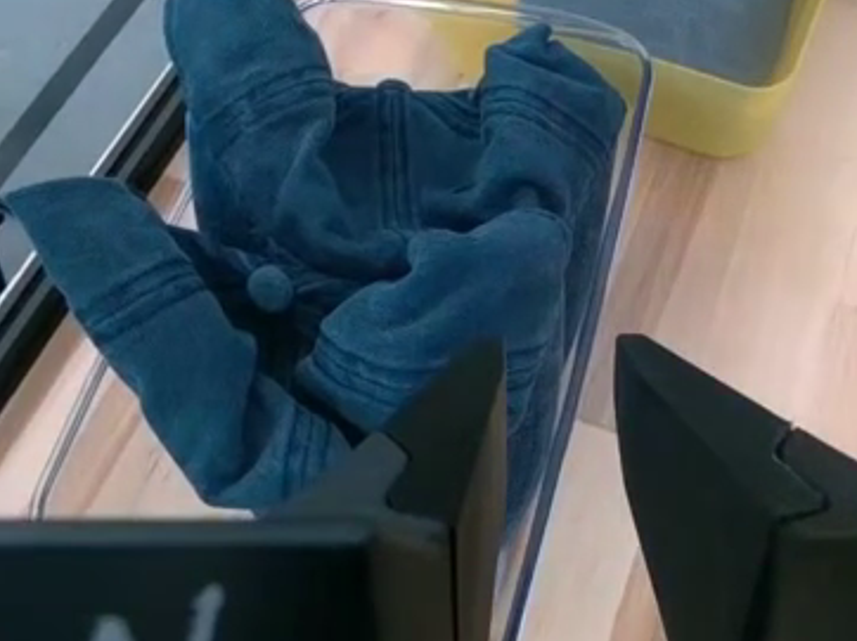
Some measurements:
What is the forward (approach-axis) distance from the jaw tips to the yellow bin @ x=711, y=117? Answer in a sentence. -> Moving straight along its axis, the tool tip reaches the level of the yellow bin after 262 millimetres.
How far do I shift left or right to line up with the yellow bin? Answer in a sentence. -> The TCP must translate sideways to align with the yellow bin, by 91 millimetres right.
